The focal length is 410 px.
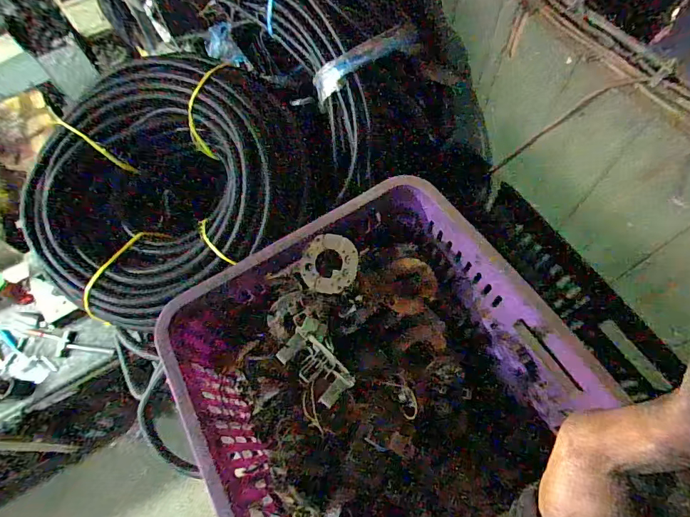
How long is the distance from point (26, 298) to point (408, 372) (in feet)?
7.780

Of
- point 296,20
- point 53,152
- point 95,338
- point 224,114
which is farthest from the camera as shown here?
point 95,338

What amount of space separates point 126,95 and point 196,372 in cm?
44.3

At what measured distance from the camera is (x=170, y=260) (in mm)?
685

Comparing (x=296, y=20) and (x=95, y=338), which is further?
(x=95, y=338)

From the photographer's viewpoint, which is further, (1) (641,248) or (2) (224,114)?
(2) (224,114)

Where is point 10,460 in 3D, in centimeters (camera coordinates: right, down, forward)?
(-175.5, 106.0, 218.6)

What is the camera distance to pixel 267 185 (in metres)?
0.541

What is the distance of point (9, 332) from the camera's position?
1.958 meters

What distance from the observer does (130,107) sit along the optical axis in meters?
0.642

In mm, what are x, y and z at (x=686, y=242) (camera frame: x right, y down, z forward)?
(316, -15, 371)

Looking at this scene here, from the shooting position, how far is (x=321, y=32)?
473 mm

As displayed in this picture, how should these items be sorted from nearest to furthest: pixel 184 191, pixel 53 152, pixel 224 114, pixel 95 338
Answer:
pixel 224 114 → pixel 53 152 → pixel 184 191 → pixel 95 338

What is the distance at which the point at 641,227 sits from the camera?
0.404 meters

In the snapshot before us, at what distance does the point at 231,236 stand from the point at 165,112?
0.285 metres

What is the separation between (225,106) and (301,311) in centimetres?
29.8

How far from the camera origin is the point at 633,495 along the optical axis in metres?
0.161

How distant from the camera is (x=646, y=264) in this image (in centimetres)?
42.0

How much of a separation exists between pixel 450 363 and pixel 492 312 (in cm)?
8.7

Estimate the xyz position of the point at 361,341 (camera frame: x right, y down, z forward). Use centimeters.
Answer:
(2.0, 10.4, 51.4)

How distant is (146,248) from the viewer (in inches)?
25.15

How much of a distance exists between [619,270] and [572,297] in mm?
112
